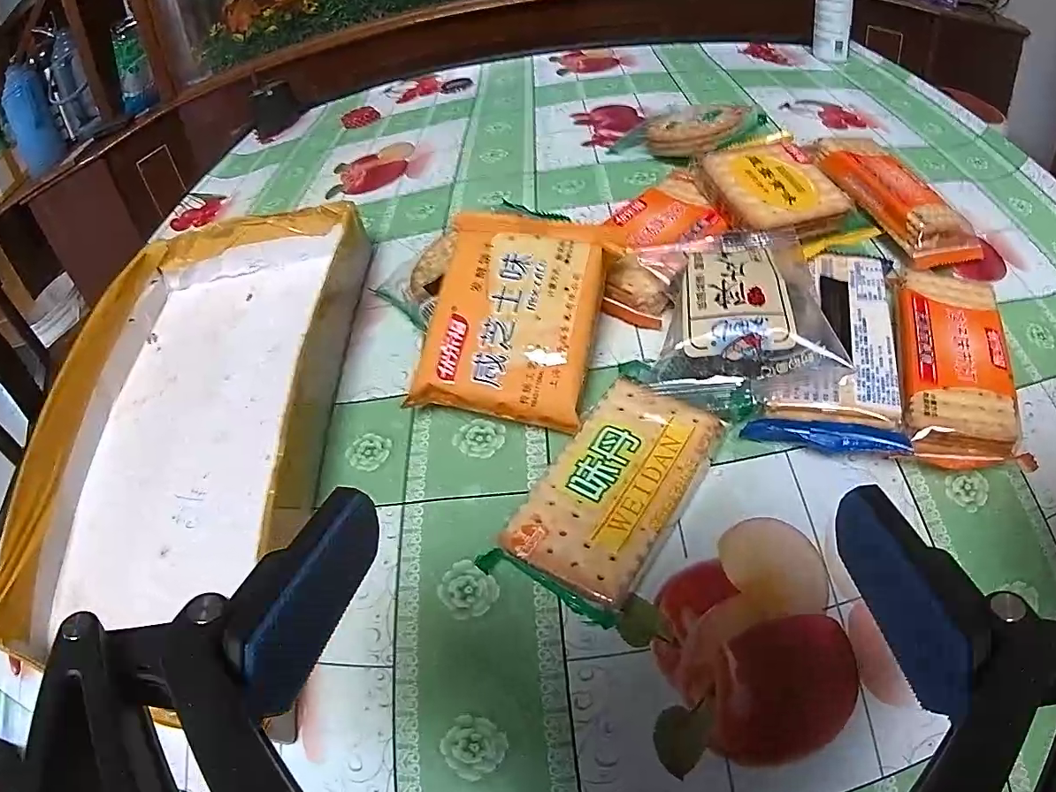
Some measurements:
The true width of the orange cracker pack @ x=507, y=345 is 2.7 inches.
From where the picture was taken, the orange cracker pack @ x=507, y=345 is about 8.6 inches away.
